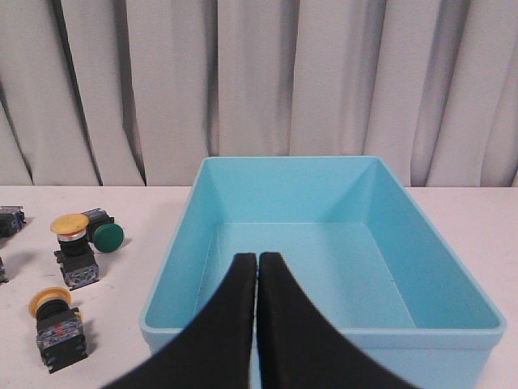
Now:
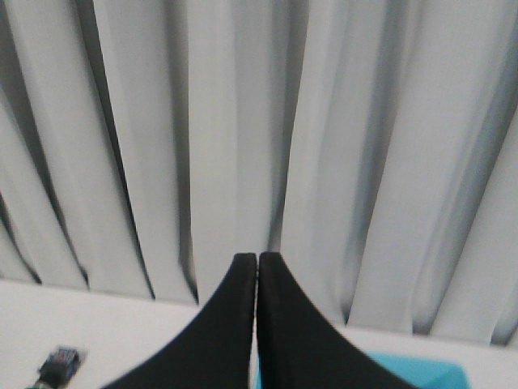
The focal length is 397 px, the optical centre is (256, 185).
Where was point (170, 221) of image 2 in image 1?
[111, 77]
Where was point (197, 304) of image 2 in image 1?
[145, 185]
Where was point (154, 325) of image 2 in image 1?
[102, 199]
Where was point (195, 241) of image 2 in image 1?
[137, 98]
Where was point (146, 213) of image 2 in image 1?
[87, 66]
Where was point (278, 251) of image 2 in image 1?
[217, 106]
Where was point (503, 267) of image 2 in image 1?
[408, 84]
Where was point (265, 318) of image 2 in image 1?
on the gripper
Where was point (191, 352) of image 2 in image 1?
on the gripper
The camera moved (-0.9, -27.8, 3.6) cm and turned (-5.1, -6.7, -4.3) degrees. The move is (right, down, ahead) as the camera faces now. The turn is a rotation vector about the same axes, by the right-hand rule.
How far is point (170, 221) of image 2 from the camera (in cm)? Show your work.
Same point in image 1: (111, 77)
Lens distortion: small
Corrected for the turn = (111, 77) rotated by (5.1, 6.7, 4.3) degrees = (168, 33)
Parallax in y = 33 - 221 = -188 px
Pixels from centre = 33 - 185 = -152 px
Depth = (focal length * move down - pixels from centre * move ahead) / parallax = (397 * (-27.8) - (-152) * 3.6) / (-188) = (-11036.6 - (-547.2)) / (-188) = -10489.4 / (-188) = 55.8 cm
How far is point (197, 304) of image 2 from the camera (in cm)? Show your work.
Same point in image 1: (145, 185)
Lens distortion: small
Corrected for the turn = (145, 185) rotated by (5.1, 6.7, 4.3) degrees = (195, 144)
Parallax in y = 144 - 304 = -160 px
Pixels from centre = 144 - 185 = -41 px
Depth = (focal length * move down - pixels from centre * move ahead) / parallax = (397 * (-27.8) - (-41) * 3.6) / (-160) = (-11036.6 - (-147.6)) / (-160) = -10889 / (-160) = 68.1 cm
